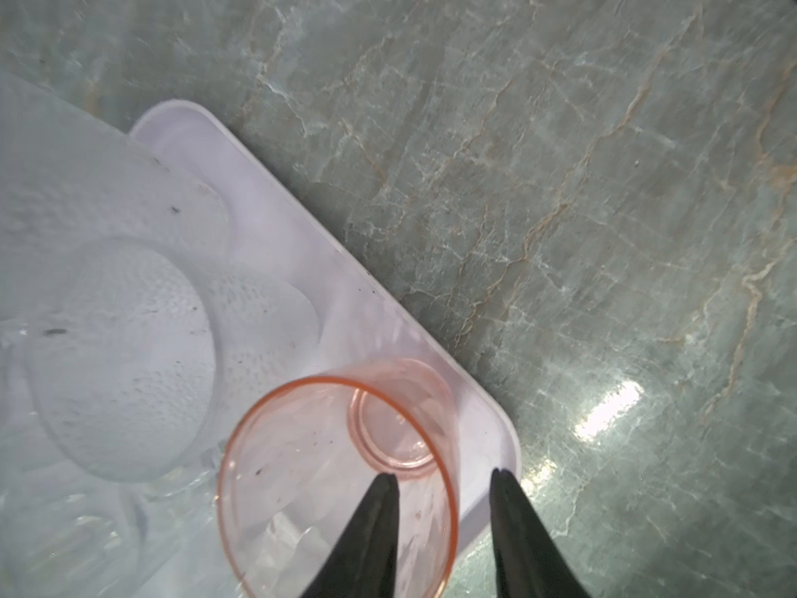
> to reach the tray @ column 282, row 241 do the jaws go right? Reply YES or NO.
NO
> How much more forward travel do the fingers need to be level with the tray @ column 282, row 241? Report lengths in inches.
Around 5 in forward.
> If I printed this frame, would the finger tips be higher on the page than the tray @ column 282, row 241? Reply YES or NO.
NO.
